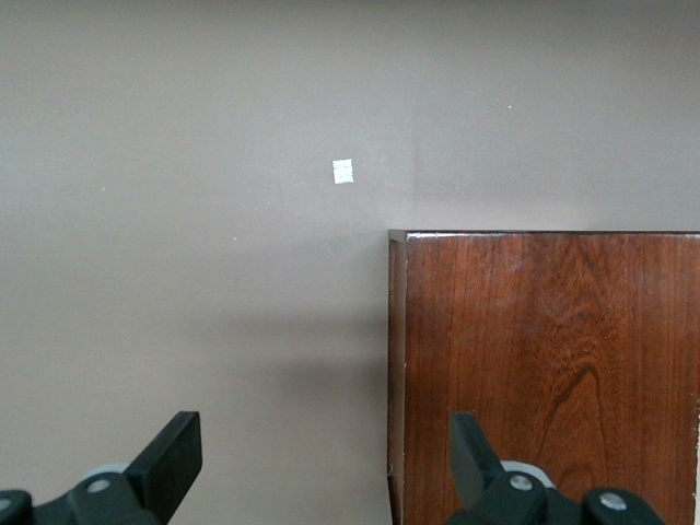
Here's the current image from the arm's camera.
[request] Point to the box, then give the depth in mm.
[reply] 547,372, 357mm
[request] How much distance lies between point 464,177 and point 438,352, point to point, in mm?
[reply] 281mm
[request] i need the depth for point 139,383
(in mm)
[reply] Its depth is about 572mm.
